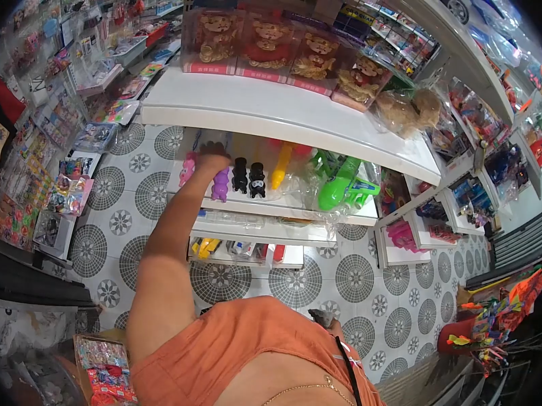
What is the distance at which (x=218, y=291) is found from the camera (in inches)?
45.14

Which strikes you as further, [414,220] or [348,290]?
[348,290]

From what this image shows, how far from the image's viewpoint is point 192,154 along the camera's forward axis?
21.44 inches

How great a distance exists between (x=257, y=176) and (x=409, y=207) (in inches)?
50.67

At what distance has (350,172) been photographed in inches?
23.09

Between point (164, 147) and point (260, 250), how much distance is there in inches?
44.19

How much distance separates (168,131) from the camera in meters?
1.58

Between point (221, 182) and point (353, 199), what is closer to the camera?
point (221, 182)

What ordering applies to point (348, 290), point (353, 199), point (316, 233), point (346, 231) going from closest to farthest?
1. point (353, 199)
2. point (316, 233)
3. point (348, 290)
4. point (346, 231)

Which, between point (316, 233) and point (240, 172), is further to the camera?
point (316, 233)

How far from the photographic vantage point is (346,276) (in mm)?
1408

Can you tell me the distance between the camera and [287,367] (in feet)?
0.54

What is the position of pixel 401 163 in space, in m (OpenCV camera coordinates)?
(0.279, -0.085, 0.374)

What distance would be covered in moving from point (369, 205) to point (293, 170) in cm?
28.8

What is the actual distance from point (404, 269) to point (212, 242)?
164.9 cm

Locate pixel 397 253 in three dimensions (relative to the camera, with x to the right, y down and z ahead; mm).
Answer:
(1055, 412, 1463)

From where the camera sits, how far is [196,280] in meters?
1.14

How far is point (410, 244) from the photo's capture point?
1468 mm

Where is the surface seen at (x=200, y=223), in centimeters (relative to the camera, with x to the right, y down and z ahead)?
(-29.1, 8.4, 81.8)

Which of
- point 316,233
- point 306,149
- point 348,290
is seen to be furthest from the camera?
point 348,290

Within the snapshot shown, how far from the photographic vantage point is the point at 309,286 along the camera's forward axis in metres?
1.31

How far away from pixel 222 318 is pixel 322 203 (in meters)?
0.40

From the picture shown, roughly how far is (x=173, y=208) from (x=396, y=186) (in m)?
1.92
